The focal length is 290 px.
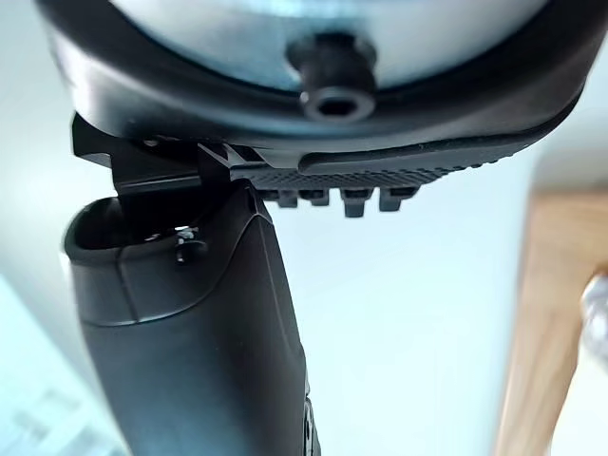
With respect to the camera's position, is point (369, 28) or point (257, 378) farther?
point (257, 378)

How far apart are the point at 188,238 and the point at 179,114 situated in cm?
2.2

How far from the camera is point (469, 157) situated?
0.213 feet

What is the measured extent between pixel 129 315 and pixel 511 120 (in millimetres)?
79

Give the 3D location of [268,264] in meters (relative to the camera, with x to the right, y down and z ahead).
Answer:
(-0.010, 0.008, 0.069)

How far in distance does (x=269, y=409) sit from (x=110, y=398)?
0.032 m

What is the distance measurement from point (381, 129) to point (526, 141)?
0.113 ft

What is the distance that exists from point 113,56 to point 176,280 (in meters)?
0.037

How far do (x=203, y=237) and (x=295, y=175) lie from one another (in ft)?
0.115

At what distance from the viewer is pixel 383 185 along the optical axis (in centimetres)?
8.8

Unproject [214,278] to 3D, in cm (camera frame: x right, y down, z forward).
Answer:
(-1.8, 0.9, 5.3)

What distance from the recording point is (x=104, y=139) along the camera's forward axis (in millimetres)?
61

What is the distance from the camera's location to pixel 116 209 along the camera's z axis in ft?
0.202

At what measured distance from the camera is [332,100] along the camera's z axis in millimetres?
43

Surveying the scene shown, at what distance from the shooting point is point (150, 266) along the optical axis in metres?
0.049

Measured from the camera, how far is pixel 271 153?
0.063m

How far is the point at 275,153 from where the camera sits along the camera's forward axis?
0.207 feet

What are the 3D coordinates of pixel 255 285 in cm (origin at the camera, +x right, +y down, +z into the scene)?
(-1.2, 1.2, 6.3)

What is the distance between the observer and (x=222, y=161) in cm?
6.5
